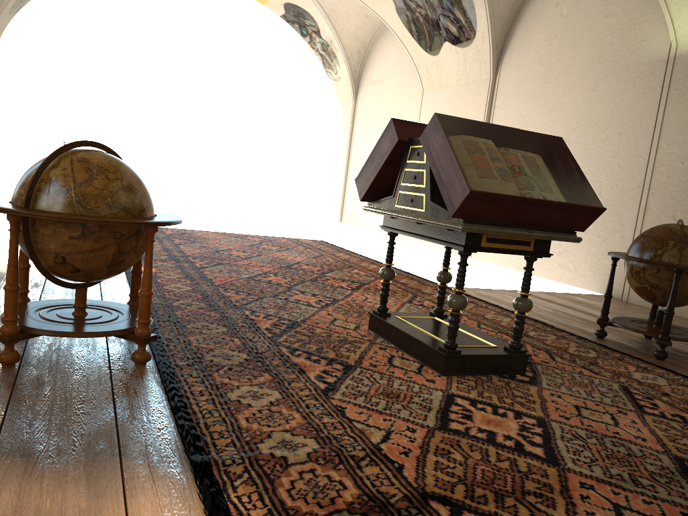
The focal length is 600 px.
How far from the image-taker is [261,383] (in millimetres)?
3880

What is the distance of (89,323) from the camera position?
13.1ft

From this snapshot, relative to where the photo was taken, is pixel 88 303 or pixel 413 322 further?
pixel 413 322

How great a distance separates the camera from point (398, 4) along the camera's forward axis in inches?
607

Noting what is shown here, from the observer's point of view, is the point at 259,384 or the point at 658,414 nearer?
the point at 259,384

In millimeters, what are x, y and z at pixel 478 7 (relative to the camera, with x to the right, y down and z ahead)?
(2969, -5794, 13131)

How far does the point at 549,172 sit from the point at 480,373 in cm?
163

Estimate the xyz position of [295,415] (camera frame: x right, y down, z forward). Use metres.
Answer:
(-0.28, 0.84, 3.43)

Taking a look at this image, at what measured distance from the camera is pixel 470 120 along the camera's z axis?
179 inches

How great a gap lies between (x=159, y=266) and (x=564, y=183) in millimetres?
5206

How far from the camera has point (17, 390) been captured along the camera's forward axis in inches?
132

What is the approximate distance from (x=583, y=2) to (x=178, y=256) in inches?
355

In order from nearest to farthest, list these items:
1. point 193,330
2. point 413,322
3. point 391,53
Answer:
point 193,330, point 413,322, point 391,53

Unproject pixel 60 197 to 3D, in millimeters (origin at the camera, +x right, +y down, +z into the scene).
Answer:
(-1732, -445, 3644)

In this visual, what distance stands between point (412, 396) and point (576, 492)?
1293 mm

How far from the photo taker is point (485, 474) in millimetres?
2983

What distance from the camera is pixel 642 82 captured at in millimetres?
10140

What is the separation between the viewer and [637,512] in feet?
9.15

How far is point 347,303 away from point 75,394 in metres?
3.79

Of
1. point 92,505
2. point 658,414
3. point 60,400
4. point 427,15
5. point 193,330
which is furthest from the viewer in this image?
point 427,15

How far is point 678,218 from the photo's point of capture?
30.5 ft

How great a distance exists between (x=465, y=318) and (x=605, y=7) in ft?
24.9

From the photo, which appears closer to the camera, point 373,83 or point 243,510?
point 243,510
